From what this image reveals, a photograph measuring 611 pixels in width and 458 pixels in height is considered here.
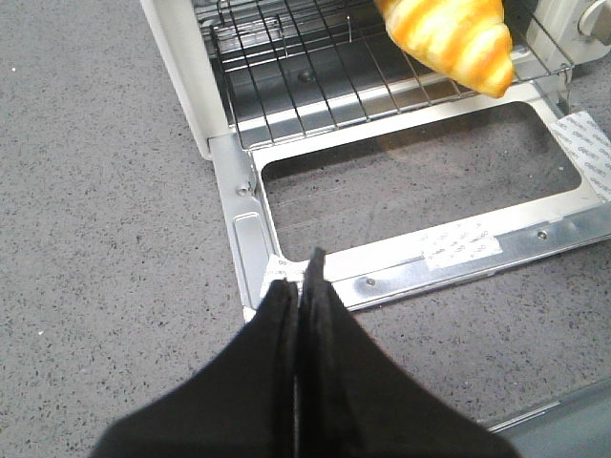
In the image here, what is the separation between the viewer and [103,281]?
0.352m

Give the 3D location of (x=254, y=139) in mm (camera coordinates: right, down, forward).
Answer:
(-40, -53, 364)

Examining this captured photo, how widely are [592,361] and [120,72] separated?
1.562 feet

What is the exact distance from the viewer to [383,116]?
1.216 feet

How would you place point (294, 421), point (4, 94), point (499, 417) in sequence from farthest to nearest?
point (4, 94) > point (499, 417) > point (294, 421)

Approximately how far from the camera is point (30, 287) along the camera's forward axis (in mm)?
353

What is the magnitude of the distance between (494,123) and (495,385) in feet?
0.731

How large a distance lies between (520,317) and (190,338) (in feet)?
0.737

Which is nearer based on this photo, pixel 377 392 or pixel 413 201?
pixel 377 392

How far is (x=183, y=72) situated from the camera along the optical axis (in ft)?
0.992

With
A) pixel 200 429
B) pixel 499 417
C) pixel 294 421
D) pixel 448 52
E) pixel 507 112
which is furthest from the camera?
pixel 507 112

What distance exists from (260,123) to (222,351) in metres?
0.305

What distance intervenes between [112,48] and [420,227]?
37.9 centimetres

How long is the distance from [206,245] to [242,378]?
299 millimetres

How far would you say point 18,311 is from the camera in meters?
0.343

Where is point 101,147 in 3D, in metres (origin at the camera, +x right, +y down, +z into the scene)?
(-0.185, -0.055, 0.427)

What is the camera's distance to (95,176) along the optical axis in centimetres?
40.9

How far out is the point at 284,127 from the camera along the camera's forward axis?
1.212ft

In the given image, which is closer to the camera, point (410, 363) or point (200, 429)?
point (200, 429)

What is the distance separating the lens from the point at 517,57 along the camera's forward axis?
0.393 m

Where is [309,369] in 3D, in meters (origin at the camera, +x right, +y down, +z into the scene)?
(0.001, 0.033, 0.095)

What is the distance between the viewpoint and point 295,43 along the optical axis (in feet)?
1.391

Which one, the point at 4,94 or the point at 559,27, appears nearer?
the point at 559,27
